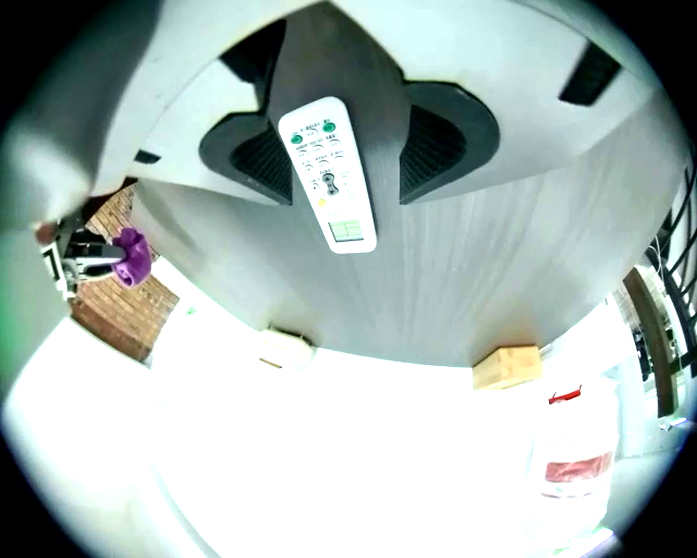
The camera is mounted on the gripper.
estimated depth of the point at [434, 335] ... 31.8 centimetres.
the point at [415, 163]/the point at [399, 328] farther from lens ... The point at [399, 328].
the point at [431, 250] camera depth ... 16.0 centimetres.
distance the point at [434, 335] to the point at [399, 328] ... 8.3 centimetres.
